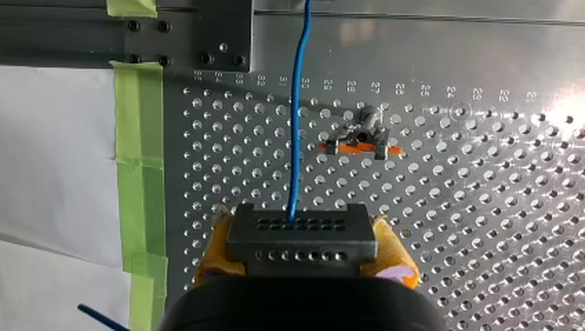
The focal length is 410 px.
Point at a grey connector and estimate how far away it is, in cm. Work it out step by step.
Position in the image: (301, 232)
Endpoints: (228, 239), (374, 239)
Apparent size = 374 - 228 = 146 px
Physical size ≈ 4.4 cm
Distance from the camera = focal length * physical size / apparent size = 410 * 4.4 / 146 = 12.4 cm
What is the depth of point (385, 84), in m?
0.35
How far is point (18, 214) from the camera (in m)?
0.47
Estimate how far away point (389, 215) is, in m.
0.37
